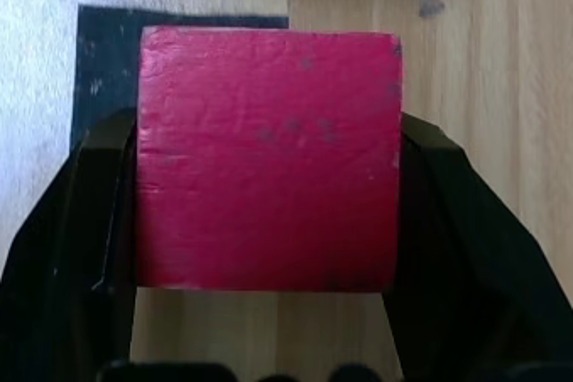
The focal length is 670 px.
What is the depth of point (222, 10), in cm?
15.7
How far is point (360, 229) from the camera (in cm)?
10.4
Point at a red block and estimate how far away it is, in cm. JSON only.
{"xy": [267, 159], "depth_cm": 10.4}
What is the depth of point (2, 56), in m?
0.152
